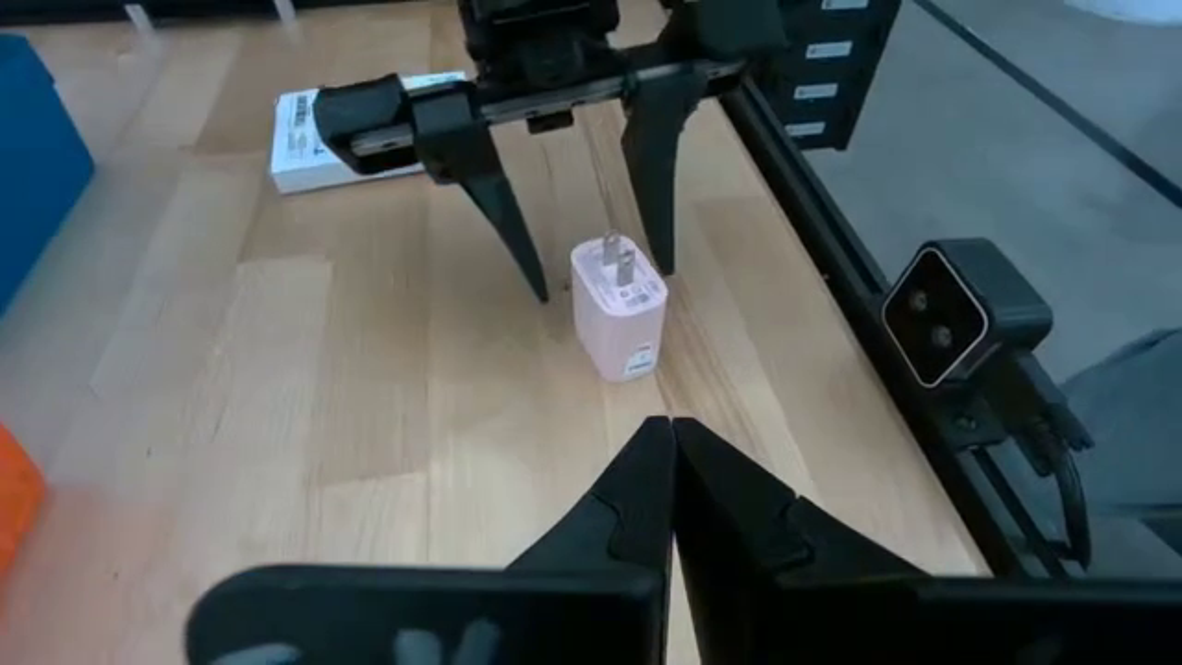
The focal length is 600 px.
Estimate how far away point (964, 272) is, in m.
0.21
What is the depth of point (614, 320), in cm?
22.0
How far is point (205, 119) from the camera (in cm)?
37.9
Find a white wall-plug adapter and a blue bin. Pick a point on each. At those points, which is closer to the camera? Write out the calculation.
White wall-plug adapter: pixel (617, 285), depth ~ 22.7 cm
Blue bin: pixel (47, 165), depth ~ 30.3 cm
Compare the depths: 22.7 < 30.3
Answer: white wall-plug adapter
